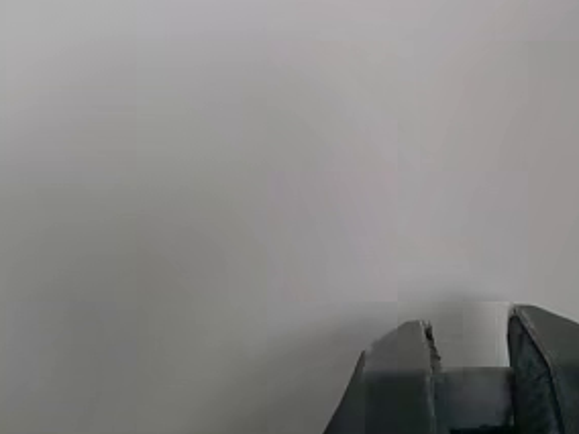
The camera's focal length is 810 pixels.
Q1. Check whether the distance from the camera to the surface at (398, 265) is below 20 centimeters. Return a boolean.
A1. True

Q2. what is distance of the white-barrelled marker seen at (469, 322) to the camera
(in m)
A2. 0.114 meters, roughly.

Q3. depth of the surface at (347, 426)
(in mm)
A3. Close to 71 millimeters.

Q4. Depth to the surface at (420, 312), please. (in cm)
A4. I'd say 11.7 centimeters.

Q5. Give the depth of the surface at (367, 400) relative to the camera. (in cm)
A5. About 7.4 centimeters from the camera.

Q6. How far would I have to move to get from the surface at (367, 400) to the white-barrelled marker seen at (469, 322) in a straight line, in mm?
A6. Looks like 45 millimeters.

